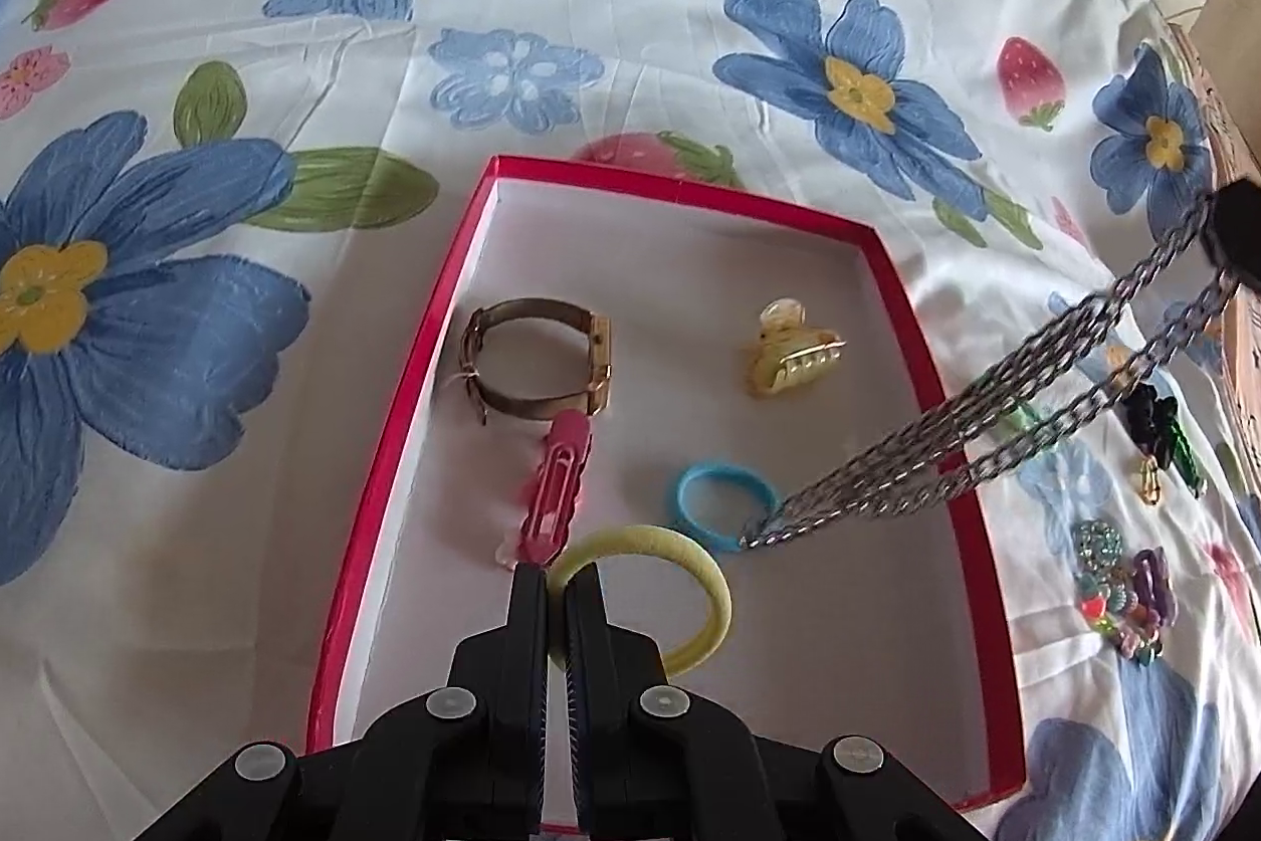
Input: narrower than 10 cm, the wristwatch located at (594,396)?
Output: yes
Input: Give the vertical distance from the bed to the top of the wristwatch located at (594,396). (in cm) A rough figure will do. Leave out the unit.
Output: 3
